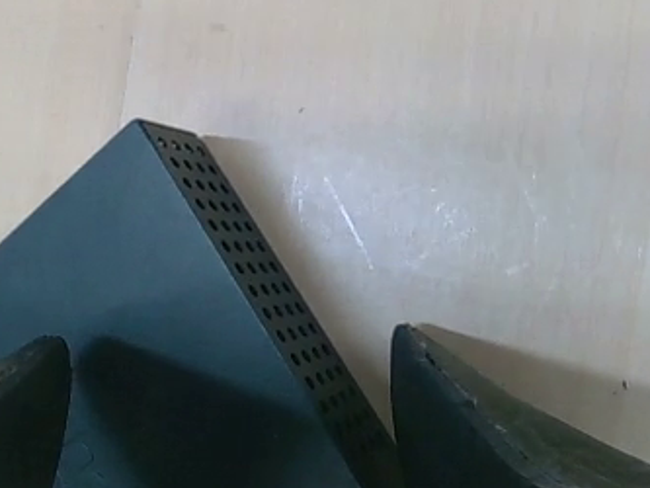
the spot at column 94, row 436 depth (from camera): 14.6 centimetres
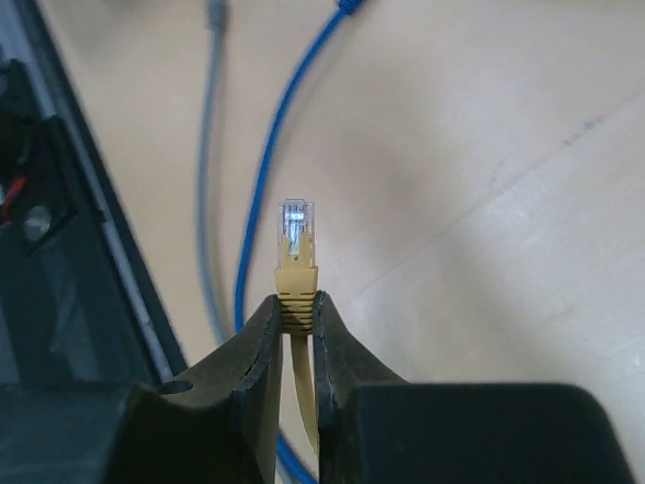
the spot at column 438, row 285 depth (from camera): 21.5 centimetres
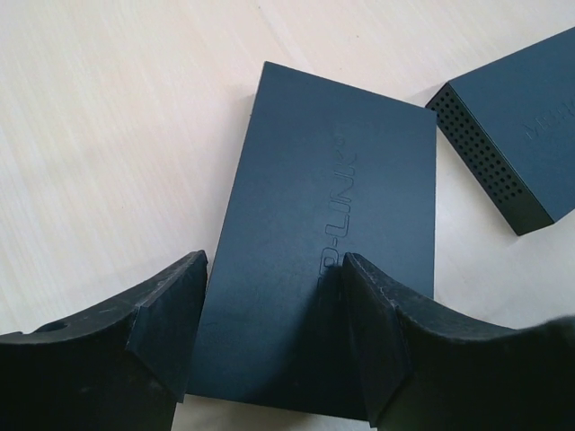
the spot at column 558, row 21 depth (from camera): 28.8 centimetres
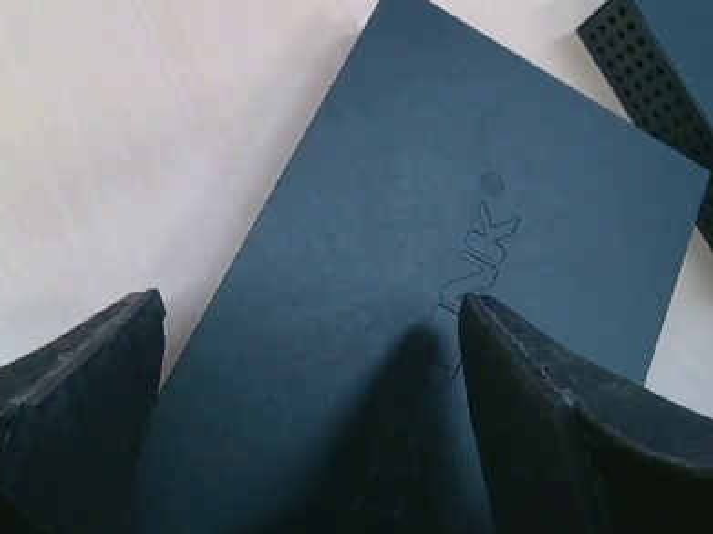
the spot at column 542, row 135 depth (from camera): 17.7 centimetres
